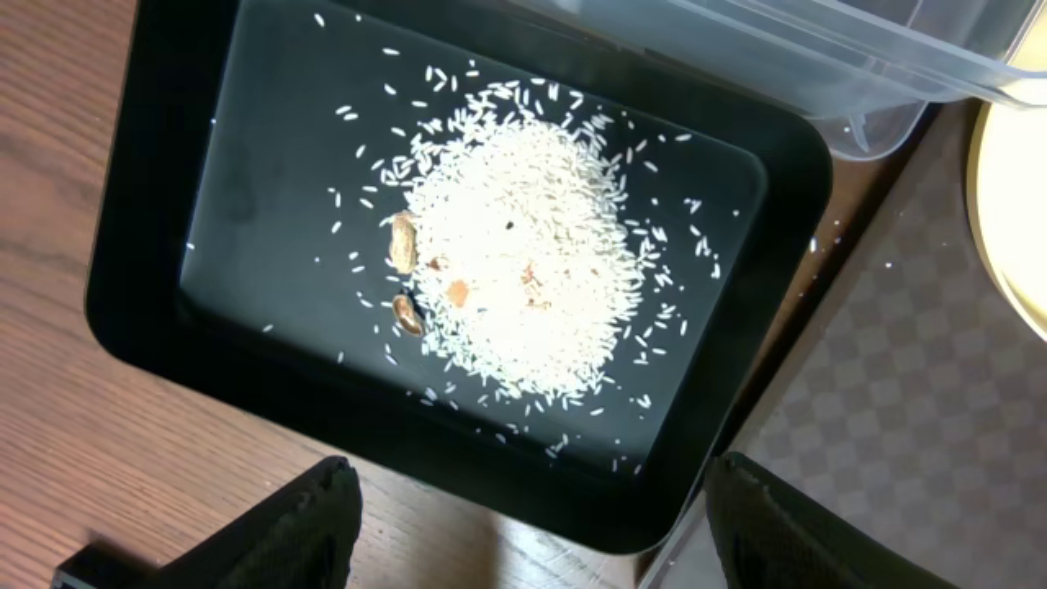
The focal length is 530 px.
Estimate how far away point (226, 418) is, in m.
0.280
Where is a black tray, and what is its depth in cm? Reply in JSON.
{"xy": [184, 303], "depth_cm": 26.8}
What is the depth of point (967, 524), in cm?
24.3
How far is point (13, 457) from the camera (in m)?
0.300
